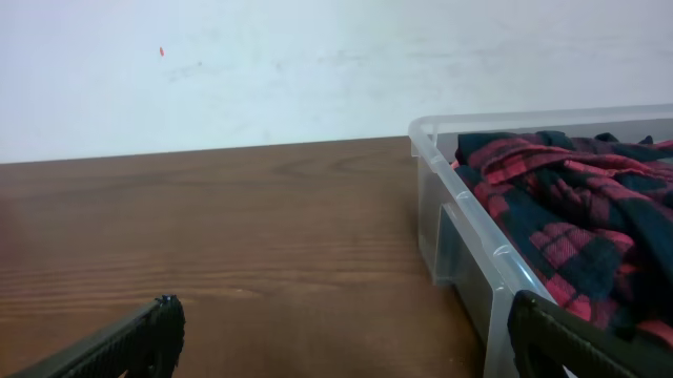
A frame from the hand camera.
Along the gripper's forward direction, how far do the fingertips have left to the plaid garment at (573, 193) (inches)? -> 4.3 inches
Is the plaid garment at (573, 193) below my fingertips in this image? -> no
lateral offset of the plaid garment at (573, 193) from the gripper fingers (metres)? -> 0.139 metres to the right
